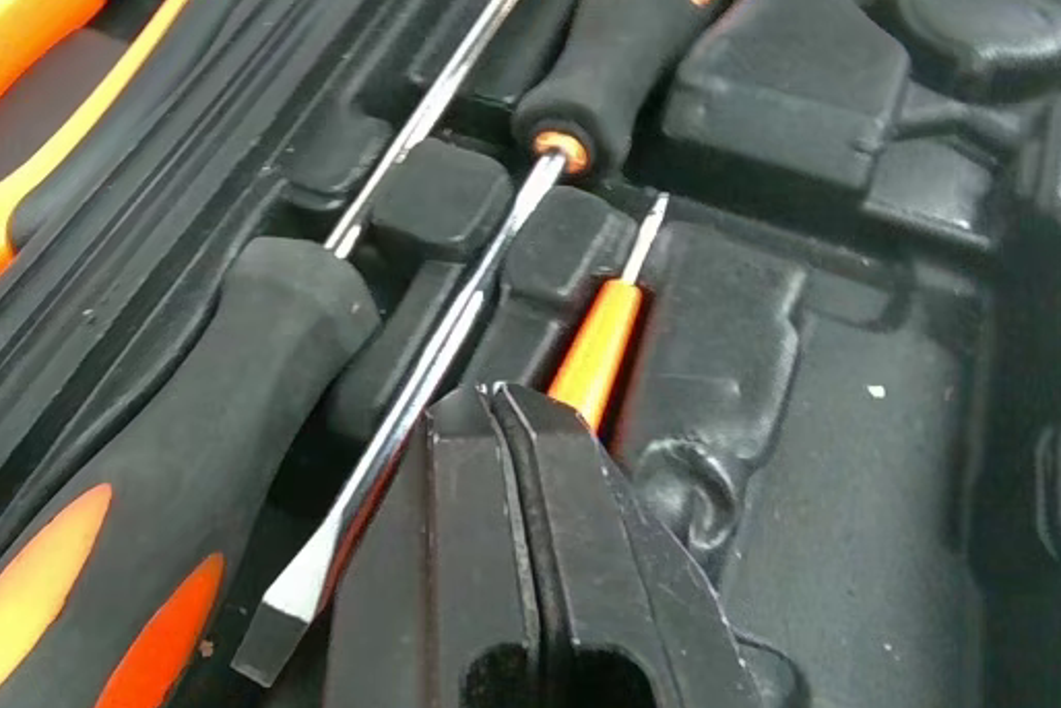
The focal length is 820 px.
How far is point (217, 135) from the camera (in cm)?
12.7
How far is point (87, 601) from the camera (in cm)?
8.7
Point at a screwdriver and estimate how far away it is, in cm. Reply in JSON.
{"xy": [46, 682], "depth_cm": 8.2}
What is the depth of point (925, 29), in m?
0.143
